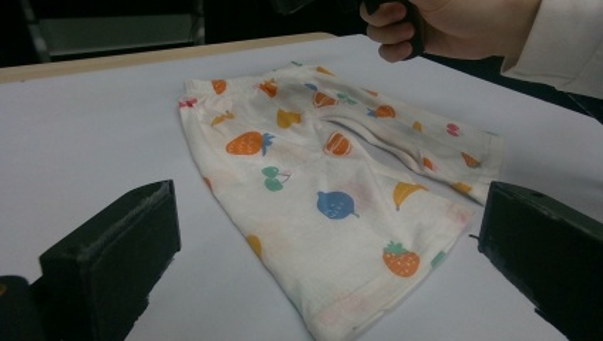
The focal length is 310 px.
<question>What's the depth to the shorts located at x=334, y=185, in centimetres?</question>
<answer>Around 24.4 cm.</answer>
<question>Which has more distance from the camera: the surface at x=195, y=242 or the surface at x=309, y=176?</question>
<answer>the surface at x=309, y=176</answer>
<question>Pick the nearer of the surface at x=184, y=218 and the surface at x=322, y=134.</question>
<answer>The surface at x=184, y=218 is closer to the camera.</answer>
